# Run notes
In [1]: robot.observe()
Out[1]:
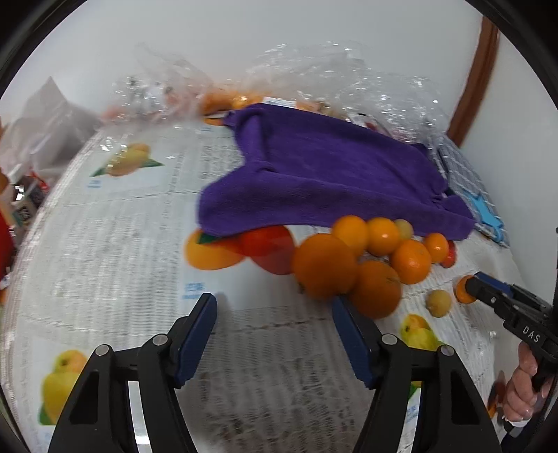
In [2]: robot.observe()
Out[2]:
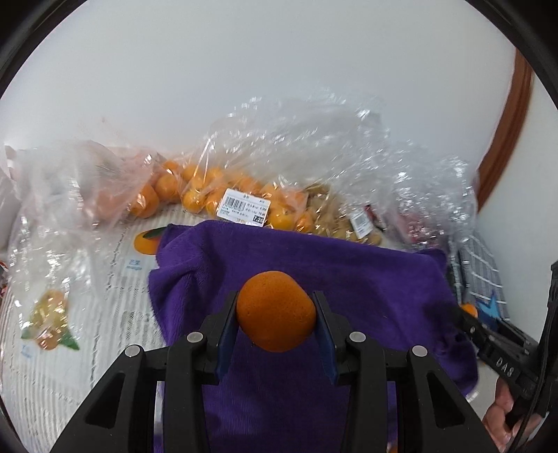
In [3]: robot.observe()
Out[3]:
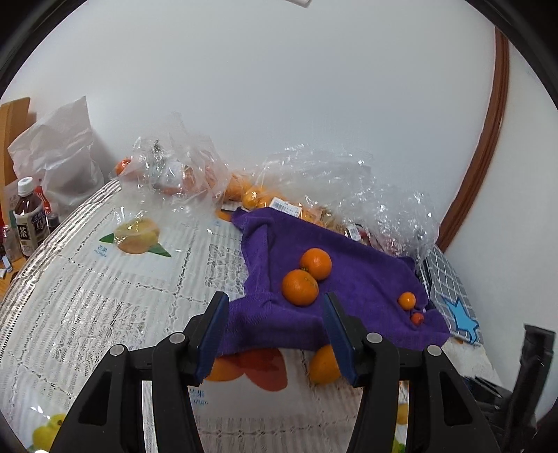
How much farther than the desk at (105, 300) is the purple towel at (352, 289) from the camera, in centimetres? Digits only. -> 16.4
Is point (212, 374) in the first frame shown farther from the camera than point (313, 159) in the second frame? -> Nope.
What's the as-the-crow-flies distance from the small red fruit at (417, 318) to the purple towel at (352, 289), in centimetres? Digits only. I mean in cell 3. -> 12.7
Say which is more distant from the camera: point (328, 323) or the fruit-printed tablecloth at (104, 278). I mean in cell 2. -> fruit-printed tablecloth at (104, 278)
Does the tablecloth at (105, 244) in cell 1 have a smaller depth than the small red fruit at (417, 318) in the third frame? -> Yep.
